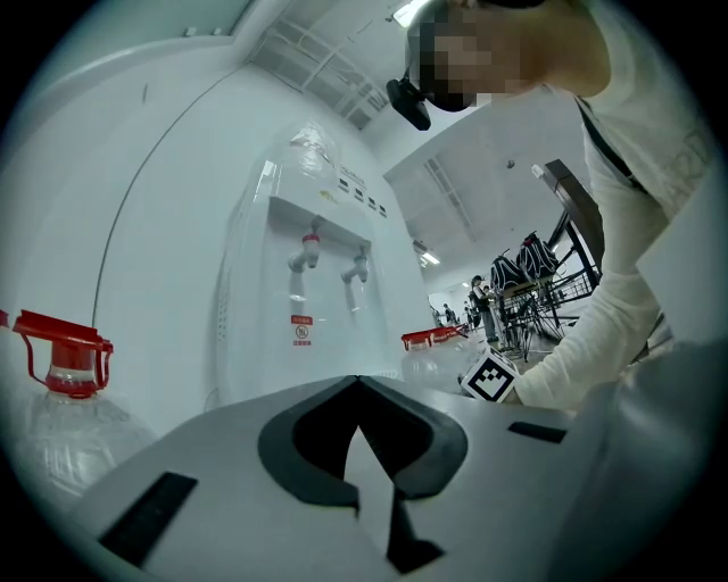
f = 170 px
The distance between the lens and the spot at pixel <357, 217> is 393 mm.
The photo places the spot at pixel <435, 140> at a depth of 1320 mm.
The extra depth of the spot at pixel <449, 192> over the spot at pixel <256, 247> is 3222 mm.
From the viewpoint of this photo, the spot at pixel <491, 352> is 212 mm away.
